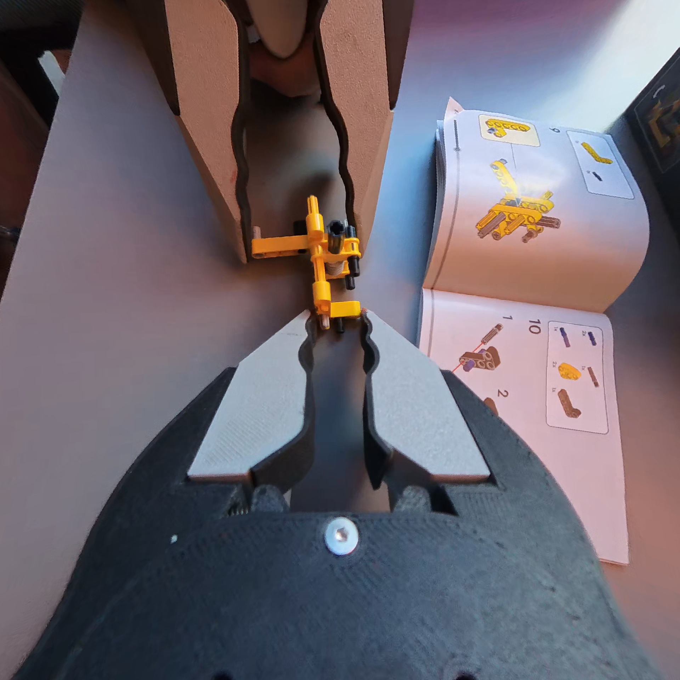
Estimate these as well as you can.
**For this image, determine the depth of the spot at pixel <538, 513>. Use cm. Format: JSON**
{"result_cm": 5.7}

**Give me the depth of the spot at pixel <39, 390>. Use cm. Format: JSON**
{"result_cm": 14.3}

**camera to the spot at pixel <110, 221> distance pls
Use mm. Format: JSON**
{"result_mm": 168}

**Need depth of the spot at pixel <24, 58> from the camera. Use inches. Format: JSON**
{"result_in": 11.3}

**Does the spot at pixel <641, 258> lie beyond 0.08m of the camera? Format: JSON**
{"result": true}

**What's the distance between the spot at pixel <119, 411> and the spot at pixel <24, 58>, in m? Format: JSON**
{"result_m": 0.408}

